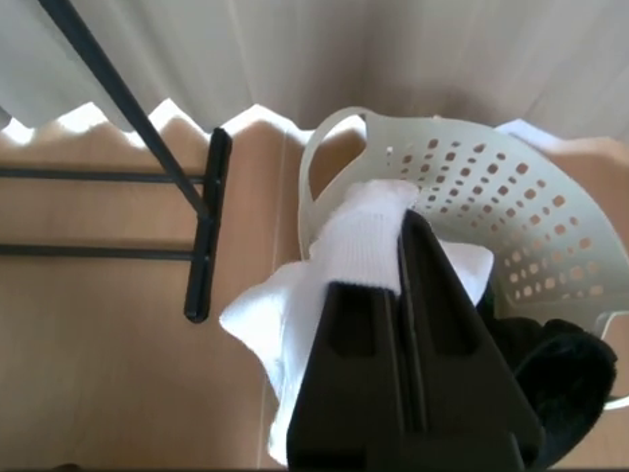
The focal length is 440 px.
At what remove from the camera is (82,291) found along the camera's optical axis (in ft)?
2.873

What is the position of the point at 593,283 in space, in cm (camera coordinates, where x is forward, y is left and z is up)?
(56.4, -38.0, -6.4)

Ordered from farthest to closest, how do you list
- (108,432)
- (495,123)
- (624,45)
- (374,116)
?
(495,123) → (108,432) → (624,45) → (374,116)

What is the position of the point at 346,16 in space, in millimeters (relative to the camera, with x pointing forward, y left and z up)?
(683, -51, 342)

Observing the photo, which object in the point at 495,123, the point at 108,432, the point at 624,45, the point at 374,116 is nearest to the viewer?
the point at 374,116

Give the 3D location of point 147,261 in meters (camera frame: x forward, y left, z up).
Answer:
(0.890, 0.324, -0.050)

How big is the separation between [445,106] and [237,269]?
0.526 meters

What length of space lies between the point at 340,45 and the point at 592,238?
0.496 metres

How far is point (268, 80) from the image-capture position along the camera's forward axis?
0.863 m

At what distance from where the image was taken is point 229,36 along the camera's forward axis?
77.8 centimetres

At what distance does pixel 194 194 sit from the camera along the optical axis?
30.63 inches

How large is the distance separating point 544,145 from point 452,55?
1.235 ft

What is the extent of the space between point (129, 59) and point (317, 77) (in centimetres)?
34.7

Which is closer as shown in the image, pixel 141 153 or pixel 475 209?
pixel 475 209

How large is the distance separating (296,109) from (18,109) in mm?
536

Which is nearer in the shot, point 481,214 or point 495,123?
point 481,214

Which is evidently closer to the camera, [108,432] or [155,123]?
[108,432]

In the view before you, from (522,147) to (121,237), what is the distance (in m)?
0.754

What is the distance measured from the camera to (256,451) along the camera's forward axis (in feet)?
2.517

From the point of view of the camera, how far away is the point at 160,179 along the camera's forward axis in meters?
0.939

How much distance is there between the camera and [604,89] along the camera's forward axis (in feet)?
2.501

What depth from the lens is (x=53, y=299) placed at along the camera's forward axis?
87.2 centimetres

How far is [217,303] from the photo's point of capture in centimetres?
85.4
